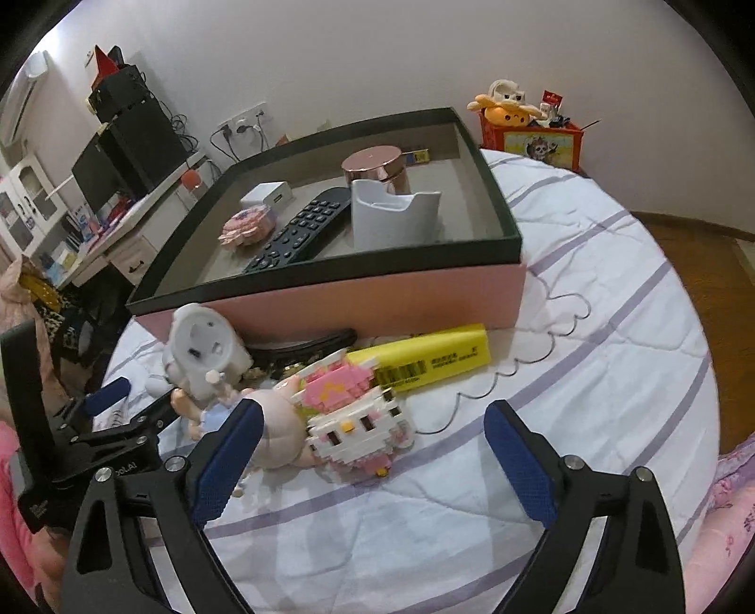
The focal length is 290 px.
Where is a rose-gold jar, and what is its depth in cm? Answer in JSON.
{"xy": [383, 163], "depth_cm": 17.8}
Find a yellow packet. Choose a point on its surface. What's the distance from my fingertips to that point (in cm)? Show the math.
Where the fingertips would meet: at (374, 404), depth: about 12.9 cm
Yellow packet: at (425, 359), depth: about 13.4 cm
Ahead = object depth - fingertip depth = 13.4 - 12.9 = 0.5 cm
Right of the fingertips: about 2.4 cm
Down from the fingertips: about -2.0 cm
Distance = sqrt(ahead^2 + right^2 + down^2) = sqrt(0.5^2 + 2.4^2 + (-2.0)^2) = 3.2 cm
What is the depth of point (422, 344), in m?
0.13
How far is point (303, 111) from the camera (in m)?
0.87
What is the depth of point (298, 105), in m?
0.85
